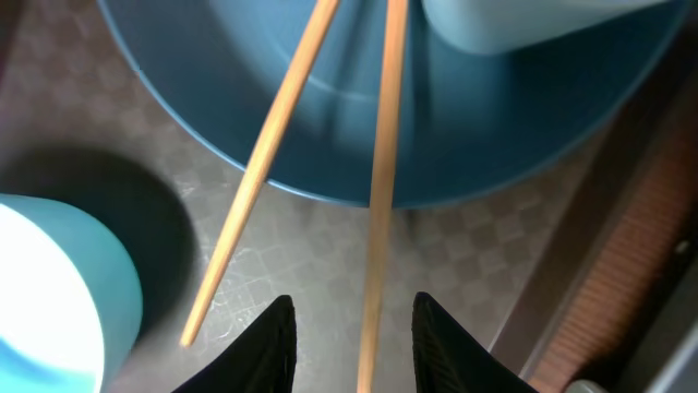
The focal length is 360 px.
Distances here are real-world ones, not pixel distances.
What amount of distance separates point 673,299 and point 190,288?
0.766ft

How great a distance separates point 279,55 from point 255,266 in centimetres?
10.1

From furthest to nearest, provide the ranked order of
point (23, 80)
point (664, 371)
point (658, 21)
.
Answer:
point (23, 80), point (664, 371), point (658, 21)

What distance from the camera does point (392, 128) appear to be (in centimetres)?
11.9

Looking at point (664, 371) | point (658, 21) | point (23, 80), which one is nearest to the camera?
point (658, 21)

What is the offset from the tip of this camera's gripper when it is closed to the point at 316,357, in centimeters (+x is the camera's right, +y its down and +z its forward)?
(-1.5, 4.9, 8.6)

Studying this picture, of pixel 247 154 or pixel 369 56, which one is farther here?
pixel 369 56

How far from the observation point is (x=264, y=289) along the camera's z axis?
17.7cm

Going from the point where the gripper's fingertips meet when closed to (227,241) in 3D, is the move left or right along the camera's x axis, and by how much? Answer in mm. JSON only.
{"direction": "left", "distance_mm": 38}

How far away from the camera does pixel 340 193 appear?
0.406ft

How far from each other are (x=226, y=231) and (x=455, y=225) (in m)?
0.11

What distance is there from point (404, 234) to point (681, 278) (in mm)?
134

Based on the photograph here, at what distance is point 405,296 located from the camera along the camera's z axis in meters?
0.18

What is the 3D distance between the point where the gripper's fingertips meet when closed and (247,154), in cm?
6.8

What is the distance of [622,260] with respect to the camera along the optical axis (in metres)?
0.17

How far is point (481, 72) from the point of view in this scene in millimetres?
152

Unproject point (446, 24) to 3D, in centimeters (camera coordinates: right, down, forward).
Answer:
(4.0, -6.7, 13.8)

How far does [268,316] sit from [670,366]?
6.65 inches

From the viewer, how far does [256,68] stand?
16.0cm

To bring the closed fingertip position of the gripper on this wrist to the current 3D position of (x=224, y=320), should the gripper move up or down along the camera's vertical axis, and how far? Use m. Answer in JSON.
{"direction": "down", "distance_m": 0.029}

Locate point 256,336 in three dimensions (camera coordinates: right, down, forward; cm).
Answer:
(-1.9, 3.0, 7.5)

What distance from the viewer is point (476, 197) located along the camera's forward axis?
12.0cm

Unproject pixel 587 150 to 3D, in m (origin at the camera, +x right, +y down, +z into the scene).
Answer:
(0.113, -0.021, 0.165)

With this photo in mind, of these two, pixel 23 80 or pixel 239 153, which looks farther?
pixel 23 80

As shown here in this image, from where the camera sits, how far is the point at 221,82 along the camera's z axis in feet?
0.48

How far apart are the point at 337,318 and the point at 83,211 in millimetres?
134

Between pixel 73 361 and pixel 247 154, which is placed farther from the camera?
pixel 73 361
